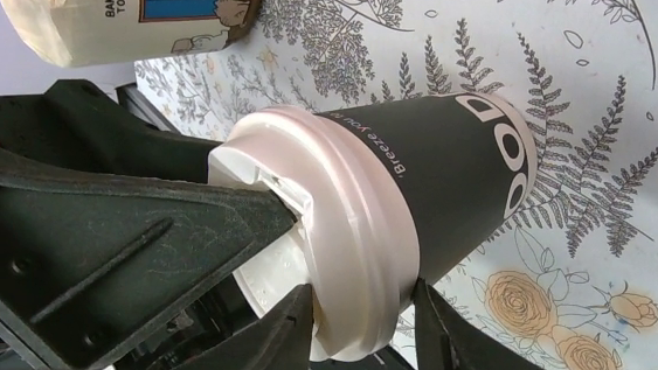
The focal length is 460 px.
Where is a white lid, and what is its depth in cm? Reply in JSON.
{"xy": [351, 246], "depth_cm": 13.3}
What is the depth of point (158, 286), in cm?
14.3
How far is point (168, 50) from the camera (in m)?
0.282
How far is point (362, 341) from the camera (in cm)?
14.5
